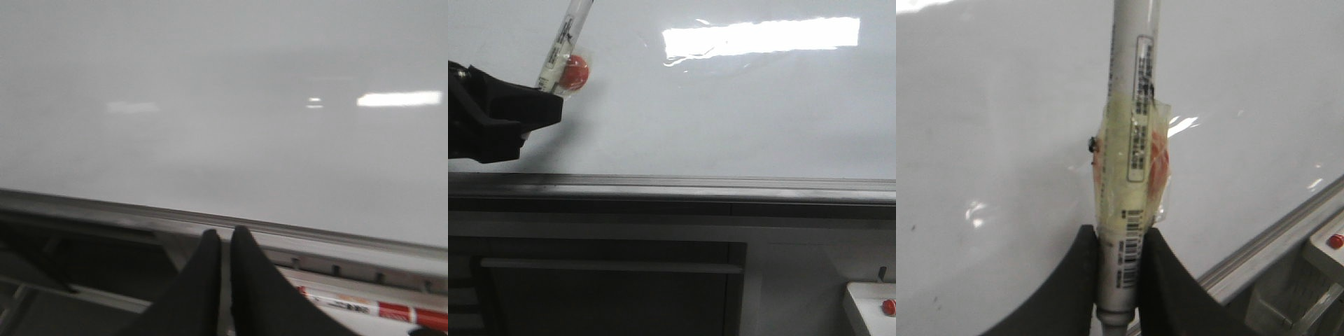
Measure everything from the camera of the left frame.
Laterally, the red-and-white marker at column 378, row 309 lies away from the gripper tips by 15.5 centimetres to the right.
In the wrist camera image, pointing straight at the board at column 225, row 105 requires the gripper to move up.
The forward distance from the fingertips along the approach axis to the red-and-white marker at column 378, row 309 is 17.4 centimetres.
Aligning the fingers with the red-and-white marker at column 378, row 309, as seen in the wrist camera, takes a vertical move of 19.3 centimetres down.
